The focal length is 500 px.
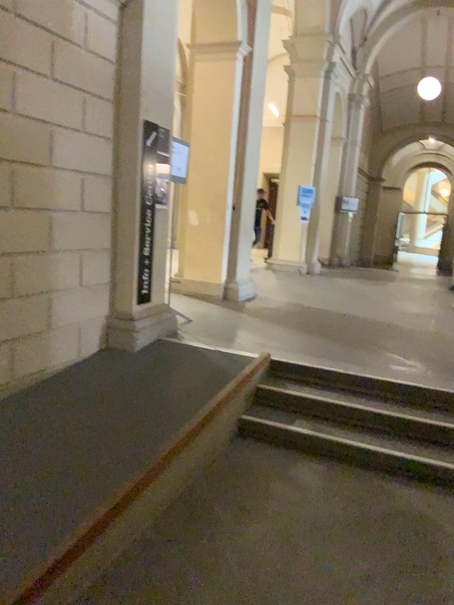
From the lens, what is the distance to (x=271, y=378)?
400cm

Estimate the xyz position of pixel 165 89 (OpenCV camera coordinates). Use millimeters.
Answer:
(-517, -1745, 4168)

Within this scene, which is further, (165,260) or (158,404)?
(165,260)

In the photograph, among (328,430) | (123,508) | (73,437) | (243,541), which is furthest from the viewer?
(328,430)

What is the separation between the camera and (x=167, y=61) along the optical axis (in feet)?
13.5

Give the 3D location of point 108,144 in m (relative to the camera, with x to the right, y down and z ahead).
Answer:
(-0.93, -1.22, 3.94)

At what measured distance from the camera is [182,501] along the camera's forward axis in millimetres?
2711

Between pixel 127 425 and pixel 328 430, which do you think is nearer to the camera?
pixel 127 425

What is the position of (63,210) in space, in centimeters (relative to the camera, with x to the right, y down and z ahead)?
(-115, -63, 353)

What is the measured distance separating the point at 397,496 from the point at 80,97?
131 inches

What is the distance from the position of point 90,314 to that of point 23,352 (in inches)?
27.9

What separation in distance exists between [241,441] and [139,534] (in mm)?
1216

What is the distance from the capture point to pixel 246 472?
3062 millimetres

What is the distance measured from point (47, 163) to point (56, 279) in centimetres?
79

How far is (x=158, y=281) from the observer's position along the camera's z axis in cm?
460

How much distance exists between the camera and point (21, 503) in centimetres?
226

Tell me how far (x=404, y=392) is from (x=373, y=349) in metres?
0.77

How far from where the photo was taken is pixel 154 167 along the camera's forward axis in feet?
14.0

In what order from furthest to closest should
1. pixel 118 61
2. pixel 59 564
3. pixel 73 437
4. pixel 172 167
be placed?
pixel 172 167
pixel 118 61
pixel 73 437
pixel 59 564

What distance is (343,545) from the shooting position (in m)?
2.45

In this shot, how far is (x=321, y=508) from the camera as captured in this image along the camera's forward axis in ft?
9.04

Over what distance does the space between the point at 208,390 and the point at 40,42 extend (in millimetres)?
2463

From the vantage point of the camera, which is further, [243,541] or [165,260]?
[165,260]
